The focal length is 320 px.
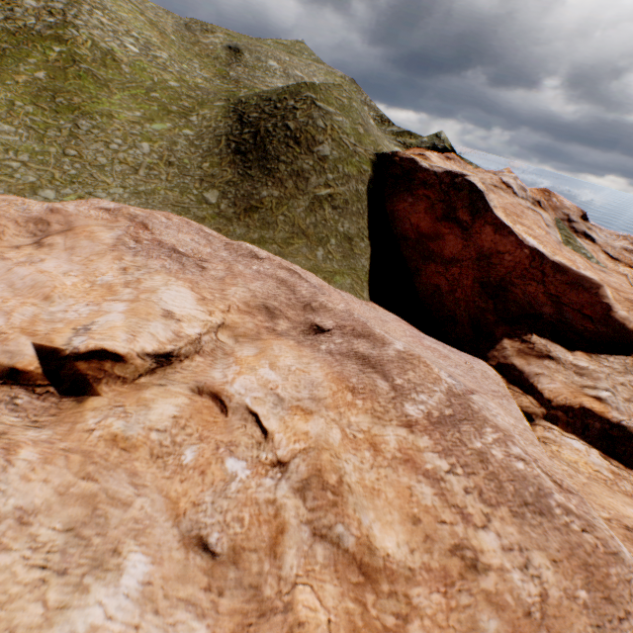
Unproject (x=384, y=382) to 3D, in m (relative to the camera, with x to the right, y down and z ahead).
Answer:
(3.01, 2.92, 14.07)

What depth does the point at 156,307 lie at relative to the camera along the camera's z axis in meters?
14.7

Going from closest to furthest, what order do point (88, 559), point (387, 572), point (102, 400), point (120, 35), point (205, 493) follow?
point (88, 559), point (387, 572), point (205, 493), point (102, 400), point (120, 35)

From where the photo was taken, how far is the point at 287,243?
23.9 meters

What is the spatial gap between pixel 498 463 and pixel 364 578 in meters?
6.29

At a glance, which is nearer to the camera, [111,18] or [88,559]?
[88,559]

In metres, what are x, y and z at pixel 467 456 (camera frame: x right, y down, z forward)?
(5.63, 5.22, 11.81)

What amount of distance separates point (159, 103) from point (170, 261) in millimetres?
23733

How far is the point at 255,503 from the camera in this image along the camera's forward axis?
10.2 meters

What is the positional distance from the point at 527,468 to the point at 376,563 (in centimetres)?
656

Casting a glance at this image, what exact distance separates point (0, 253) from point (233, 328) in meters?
12.5

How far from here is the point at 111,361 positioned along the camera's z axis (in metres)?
12.2

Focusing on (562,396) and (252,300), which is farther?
(562,396)

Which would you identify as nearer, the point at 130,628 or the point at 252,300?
the point at 130,628

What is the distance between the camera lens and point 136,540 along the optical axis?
882 cm

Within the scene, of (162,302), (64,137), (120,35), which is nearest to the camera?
(162,302)

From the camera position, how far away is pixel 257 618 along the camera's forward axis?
8164mm

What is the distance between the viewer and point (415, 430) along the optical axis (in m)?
12.5

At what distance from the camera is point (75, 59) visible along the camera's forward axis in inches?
1201

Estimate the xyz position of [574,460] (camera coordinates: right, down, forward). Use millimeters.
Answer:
(13750, 7680, 16891)

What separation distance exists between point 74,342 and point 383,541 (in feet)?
42.3

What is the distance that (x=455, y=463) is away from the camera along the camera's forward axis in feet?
38.1

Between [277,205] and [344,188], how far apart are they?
6.52m
